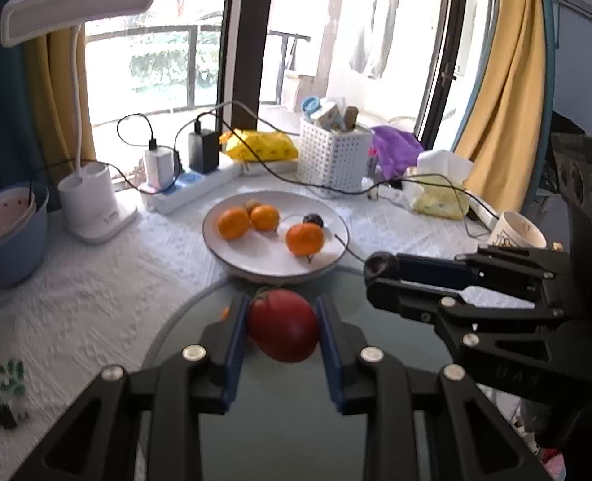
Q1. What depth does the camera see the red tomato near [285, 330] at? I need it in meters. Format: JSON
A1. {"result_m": 0.101}

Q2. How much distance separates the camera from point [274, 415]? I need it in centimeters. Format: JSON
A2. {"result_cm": 18.5}

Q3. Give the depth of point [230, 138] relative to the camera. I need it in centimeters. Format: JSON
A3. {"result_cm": 48.1}

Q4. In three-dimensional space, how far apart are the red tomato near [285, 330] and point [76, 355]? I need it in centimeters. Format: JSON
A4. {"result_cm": 22.4}

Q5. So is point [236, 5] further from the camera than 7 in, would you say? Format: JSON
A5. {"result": true}

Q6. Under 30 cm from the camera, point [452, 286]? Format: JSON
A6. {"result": true}

